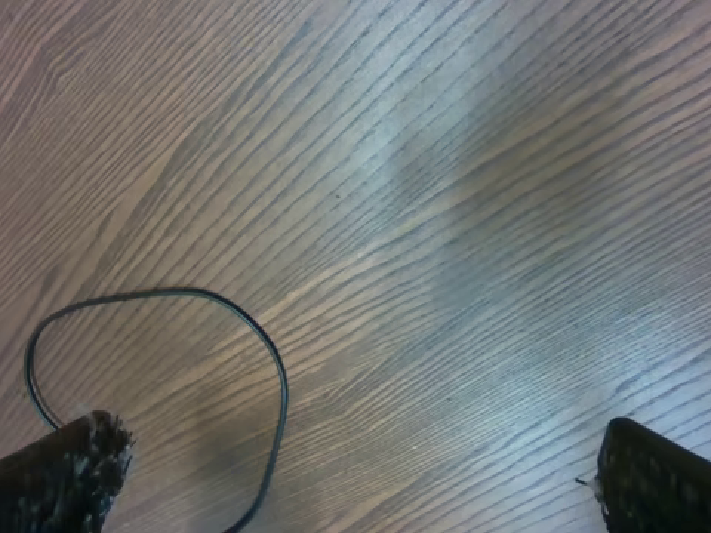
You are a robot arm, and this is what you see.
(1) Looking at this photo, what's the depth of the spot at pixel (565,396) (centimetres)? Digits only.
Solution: 30.3
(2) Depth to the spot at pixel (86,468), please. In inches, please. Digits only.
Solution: 3.2
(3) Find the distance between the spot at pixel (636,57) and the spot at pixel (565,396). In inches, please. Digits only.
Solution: 7.9
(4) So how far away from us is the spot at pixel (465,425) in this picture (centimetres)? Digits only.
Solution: 32.6
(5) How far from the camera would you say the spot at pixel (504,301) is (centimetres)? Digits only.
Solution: 29.2
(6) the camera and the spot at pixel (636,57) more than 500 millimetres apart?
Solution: no
